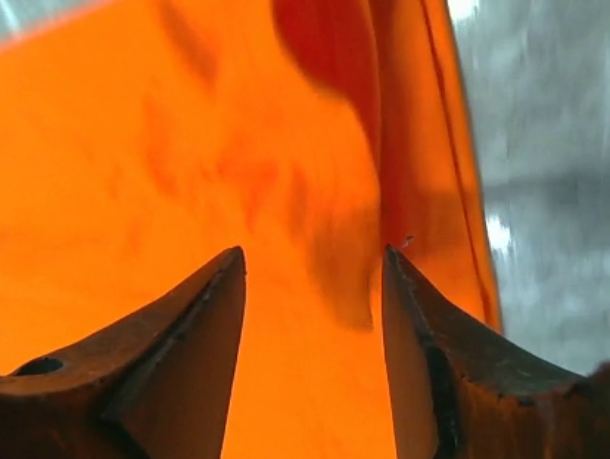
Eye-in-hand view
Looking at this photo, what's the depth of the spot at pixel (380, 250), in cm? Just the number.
19.2

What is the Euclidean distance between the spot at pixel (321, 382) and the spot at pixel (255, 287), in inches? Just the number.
1.8

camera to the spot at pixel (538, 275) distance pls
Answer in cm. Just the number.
17.3

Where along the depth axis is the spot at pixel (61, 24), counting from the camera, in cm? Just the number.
23.8

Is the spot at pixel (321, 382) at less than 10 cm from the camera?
No

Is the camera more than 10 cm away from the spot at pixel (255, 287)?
Yes

